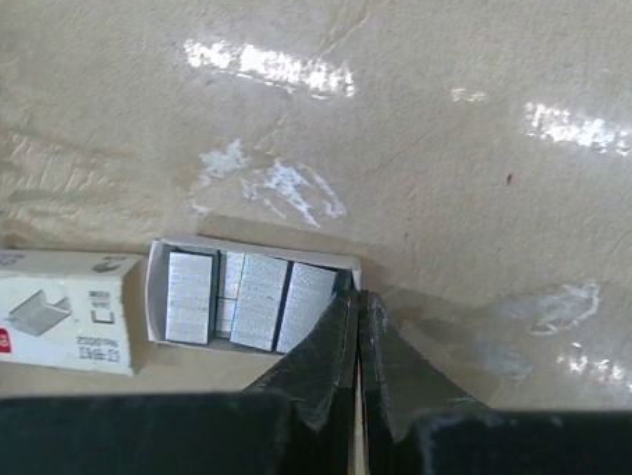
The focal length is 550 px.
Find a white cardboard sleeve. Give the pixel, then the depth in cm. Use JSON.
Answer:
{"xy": [49, 293], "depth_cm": 16.5}

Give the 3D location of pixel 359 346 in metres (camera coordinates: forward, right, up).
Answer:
(0.104, 0.008, -0.021)

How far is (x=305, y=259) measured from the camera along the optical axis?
5.91 inches

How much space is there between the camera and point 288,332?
153 millimetres

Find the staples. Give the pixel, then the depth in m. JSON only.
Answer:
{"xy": [249, 300], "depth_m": 0.154}

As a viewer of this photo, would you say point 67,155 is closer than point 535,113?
No

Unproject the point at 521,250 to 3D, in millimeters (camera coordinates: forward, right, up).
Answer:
(145, 56, -3)

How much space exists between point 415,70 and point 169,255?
85mm

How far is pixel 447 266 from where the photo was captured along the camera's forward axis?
0.151 meters

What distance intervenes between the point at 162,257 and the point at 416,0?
0.322 feet

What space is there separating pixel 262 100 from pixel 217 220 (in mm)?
38

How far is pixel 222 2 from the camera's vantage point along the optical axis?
155 millimetres

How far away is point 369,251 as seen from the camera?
15.6 centimetres

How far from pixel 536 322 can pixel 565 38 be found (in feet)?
0.247

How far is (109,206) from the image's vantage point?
17.6 centimetres

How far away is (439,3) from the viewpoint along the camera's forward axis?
0.140 m

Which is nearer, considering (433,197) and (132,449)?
(132,449)

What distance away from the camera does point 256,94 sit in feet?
0.516

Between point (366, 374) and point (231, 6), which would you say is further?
point (231, 6)
